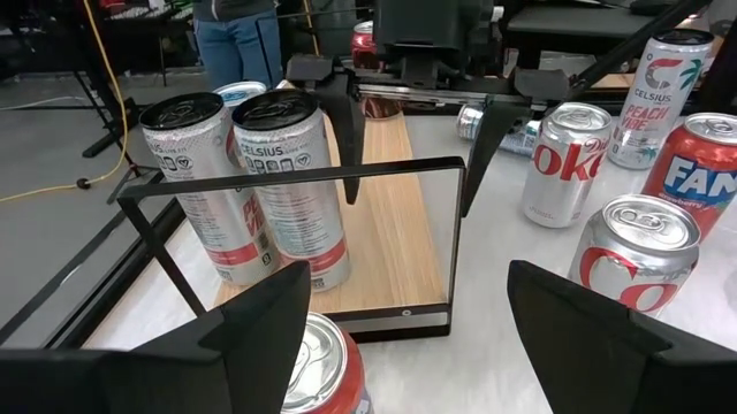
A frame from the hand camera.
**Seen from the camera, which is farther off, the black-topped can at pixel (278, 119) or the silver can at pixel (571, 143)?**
the silver can

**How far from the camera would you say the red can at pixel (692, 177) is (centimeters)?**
31.7 centimetres

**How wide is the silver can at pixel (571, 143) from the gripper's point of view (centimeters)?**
6.1 centimetres

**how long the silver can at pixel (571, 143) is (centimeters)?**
12.7 centimetres

